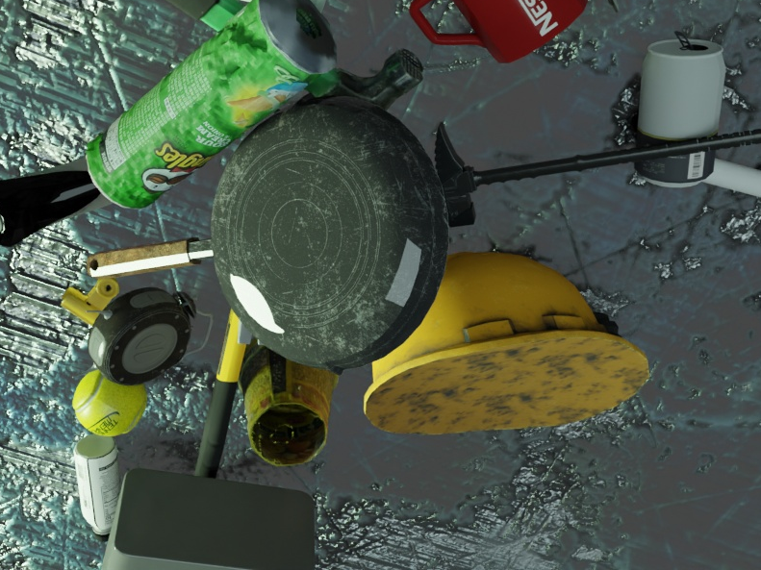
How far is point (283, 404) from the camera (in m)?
0.760
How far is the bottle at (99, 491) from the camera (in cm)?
88.3
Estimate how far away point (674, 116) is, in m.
0.707
